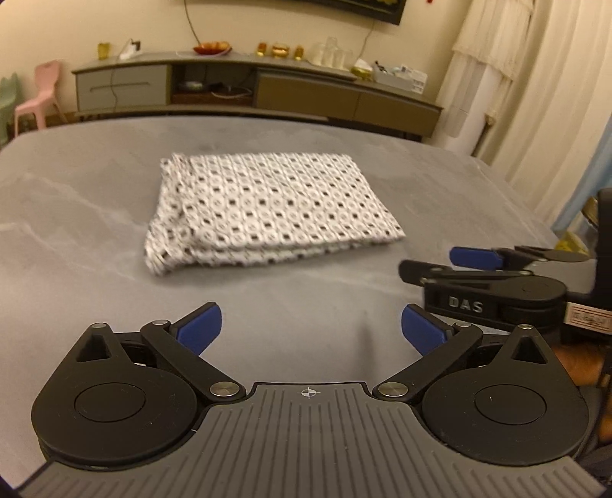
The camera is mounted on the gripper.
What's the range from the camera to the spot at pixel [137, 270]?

around 9.3 inches

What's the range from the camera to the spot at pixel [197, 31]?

around 52.7 inches

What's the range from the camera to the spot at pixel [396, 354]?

around 9.4 inches

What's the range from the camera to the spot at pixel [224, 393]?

around 2.4 inches

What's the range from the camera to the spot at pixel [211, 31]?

around 53.7 inches

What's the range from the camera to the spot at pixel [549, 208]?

around 54.3 inches

